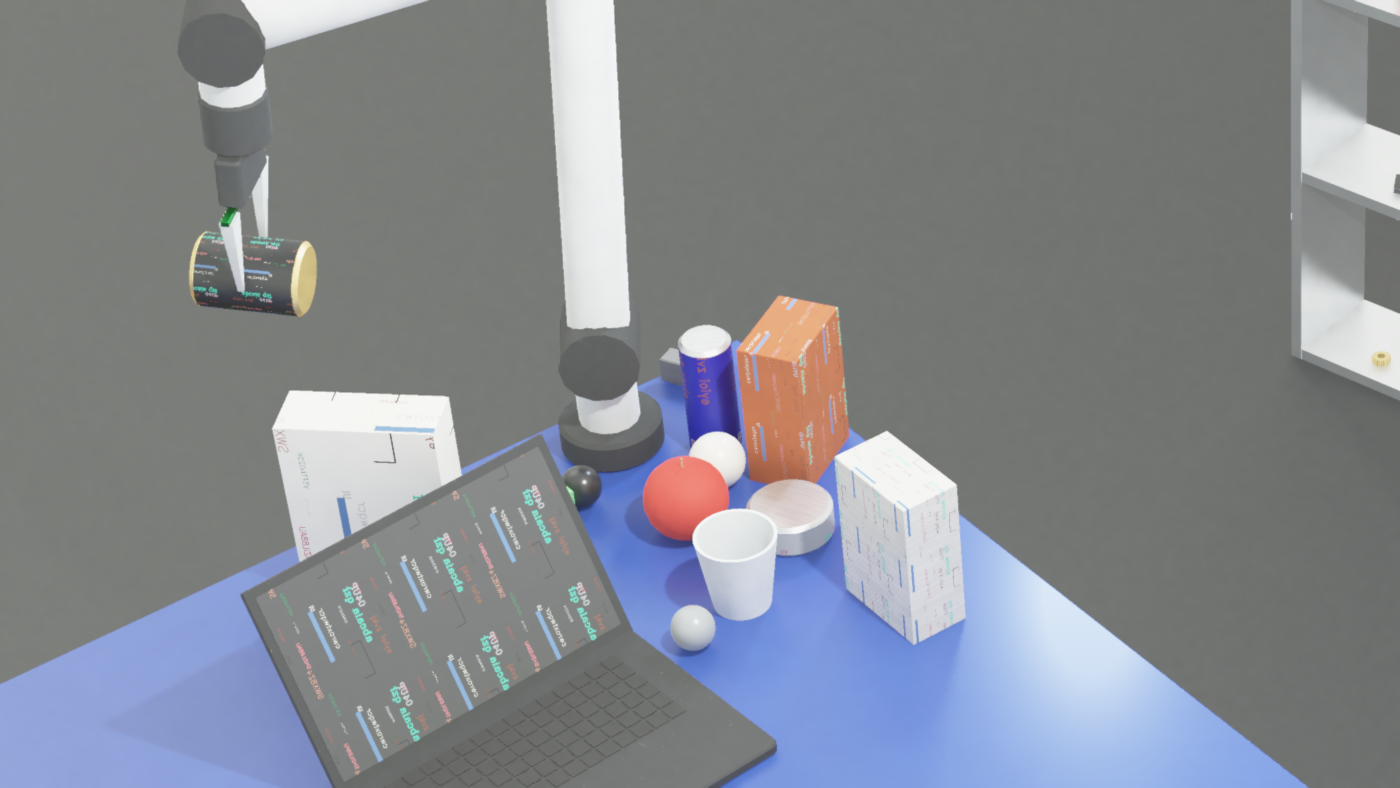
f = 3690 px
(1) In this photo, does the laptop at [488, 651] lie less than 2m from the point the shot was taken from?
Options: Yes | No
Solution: No
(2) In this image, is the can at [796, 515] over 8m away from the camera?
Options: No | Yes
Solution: No
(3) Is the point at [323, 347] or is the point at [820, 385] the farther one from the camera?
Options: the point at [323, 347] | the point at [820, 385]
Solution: the point at [323, 347]
